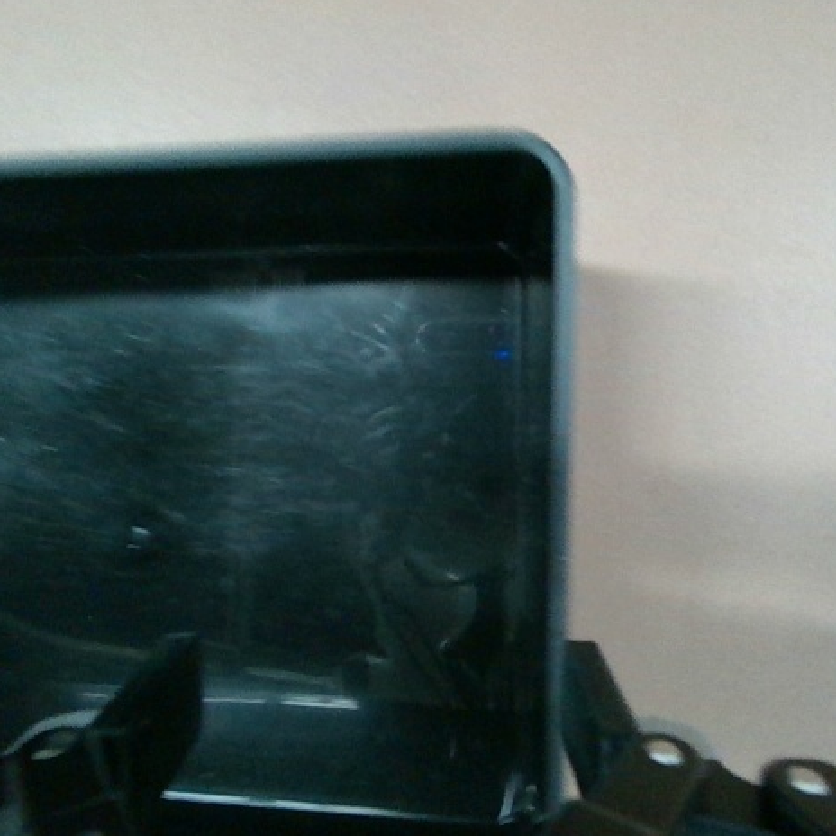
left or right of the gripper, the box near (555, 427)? right
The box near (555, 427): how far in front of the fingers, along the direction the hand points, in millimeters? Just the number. 44
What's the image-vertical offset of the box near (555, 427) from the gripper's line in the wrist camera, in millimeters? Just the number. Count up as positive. 50
